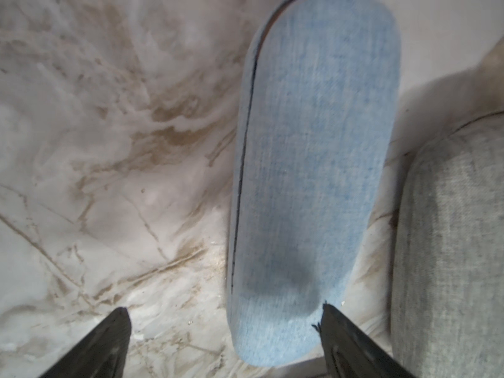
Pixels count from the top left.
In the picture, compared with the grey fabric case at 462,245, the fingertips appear lower.
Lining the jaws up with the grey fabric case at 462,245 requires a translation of 3.8 inches to the right and 1.3 inches up.
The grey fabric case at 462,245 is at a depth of 3.4 inches.
